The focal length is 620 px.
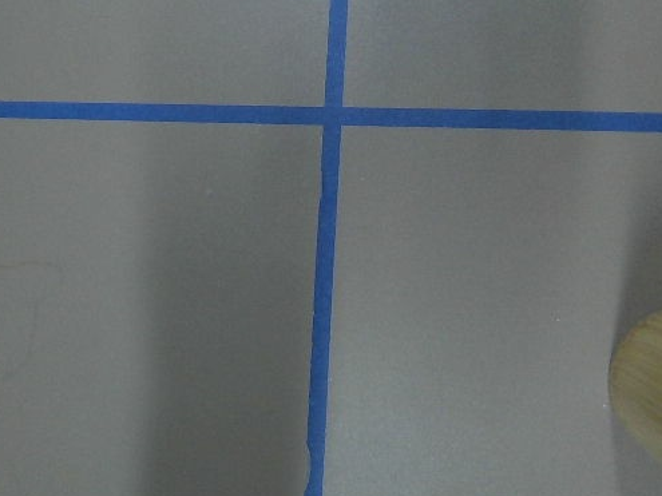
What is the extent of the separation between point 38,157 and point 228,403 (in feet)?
0.588

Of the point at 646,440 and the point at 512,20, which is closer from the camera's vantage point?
the point at 646,440

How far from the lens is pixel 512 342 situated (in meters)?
0.329

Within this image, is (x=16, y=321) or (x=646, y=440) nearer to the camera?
(x=646, y=440)

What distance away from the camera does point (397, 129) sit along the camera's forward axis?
332 millimetres

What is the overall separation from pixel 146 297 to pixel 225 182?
7.9cm

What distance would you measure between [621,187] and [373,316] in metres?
0.143

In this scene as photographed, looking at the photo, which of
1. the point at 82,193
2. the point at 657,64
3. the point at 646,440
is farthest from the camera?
the point at 82,193

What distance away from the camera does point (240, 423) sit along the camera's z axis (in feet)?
1.127

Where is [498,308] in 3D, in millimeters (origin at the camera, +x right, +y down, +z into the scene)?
(87, 31, 329)

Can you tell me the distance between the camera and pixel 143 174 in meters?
0.346

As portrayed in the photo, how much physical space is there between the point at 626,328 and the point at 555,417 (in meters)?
0.059

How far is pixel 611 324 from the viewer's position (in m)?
0.324

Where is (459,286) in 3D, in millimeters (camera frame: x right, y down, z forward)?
(68, 20, 331)

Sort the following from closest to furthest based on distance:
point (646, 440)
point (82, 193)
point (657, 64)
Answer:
point (646, 440), point (657, 64), point (82, 193)

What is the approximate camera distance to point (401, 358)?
0.335 meters

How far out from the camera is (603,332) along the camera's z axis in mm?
324

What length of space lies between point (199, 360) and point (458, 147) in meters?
0.183

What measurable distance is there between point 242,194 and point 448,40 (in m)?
0.138

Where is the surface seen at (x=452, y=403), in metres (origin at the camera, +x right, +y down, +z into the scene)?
(0.064, 0.082, 0.333)

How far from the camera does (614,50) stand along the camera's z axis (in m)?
0.321

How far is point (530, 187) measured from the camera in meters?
0.326

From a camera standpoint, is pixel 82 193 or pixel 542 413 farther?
pixel 82 193
